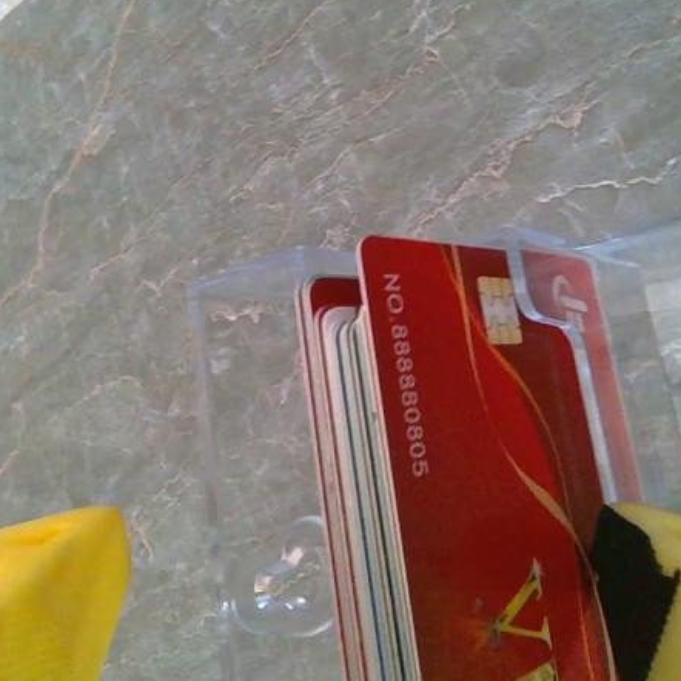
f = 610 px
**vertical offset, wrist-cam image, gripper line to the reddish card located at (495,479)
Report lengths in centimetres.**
Should be 1.1cm up.

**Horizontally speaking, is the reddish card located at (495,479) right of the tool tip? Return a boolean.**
True

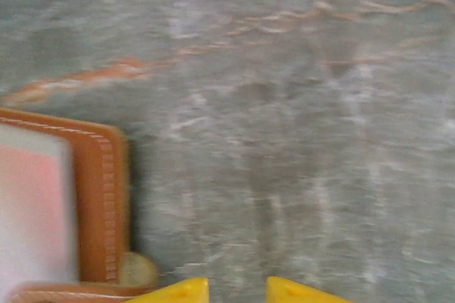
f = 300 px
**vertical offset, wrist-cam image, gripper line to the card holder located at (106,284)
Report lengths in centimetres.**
Should be 0.9cm up.

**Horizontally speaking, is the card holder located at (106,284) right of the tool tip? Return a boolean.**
False

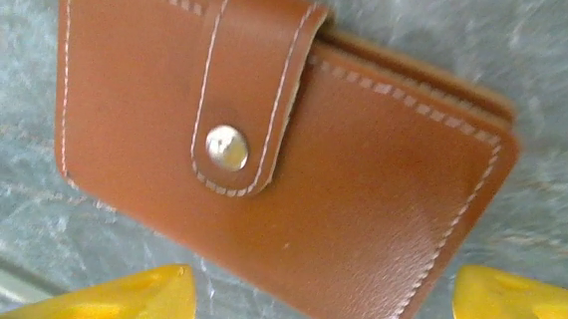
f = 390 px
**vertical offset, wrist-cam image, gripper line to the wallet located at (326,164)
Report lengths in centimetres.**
Should be 3.0cm up.

